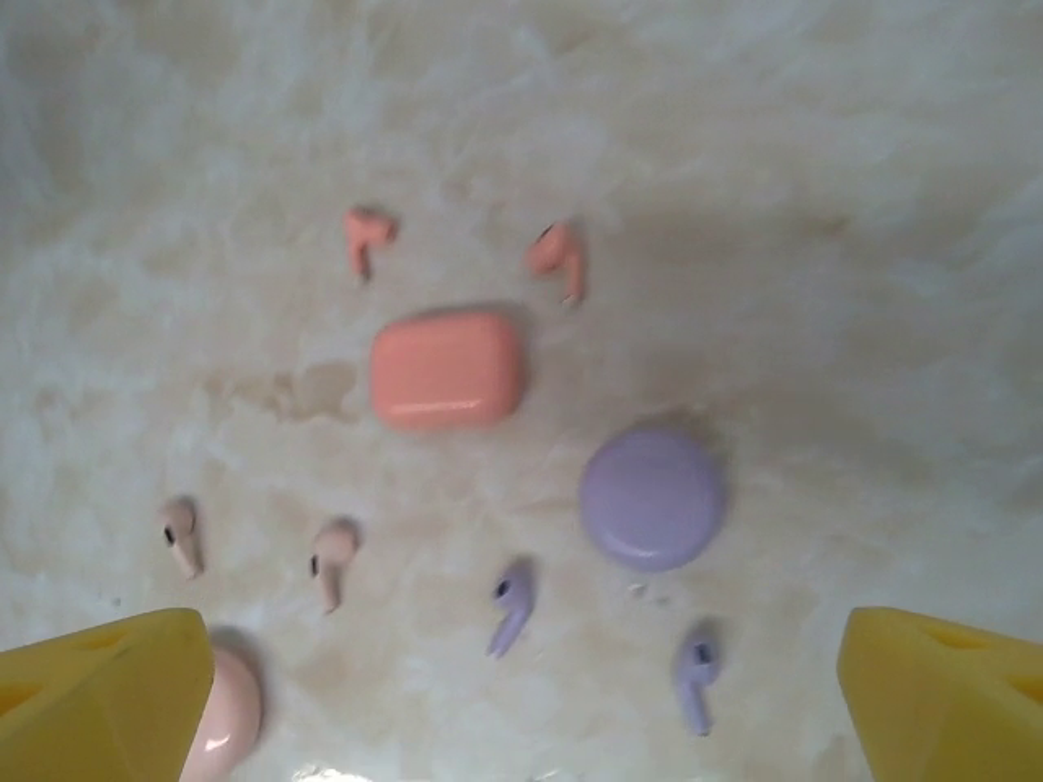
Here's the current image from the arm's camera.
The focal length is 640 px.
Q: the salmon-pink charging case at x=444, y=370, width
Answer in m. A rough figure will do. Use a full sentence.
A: Side to side, the width of the salmon-pink charging case at x=444, y=370 is about 0.06 m.
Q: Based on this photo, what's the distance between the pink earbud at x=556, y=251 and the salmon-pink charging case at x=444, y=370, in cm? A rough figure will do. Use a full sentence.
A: Taking depth into account, the pink earbud at x=556, y=251 and the salmon-pink charging case at x=444, y=370 are 6 cm apart.
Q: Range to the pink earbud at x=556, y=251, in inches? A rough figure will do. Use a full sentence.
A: The z-distance from the camera to the pink earbud at x=556, y=251 is 10 in.
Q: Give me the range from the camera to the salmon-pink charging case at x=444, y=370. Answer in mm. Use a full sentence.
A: The salmon-pink charging case at x=444, y=370 is at a depth of 243 mm.
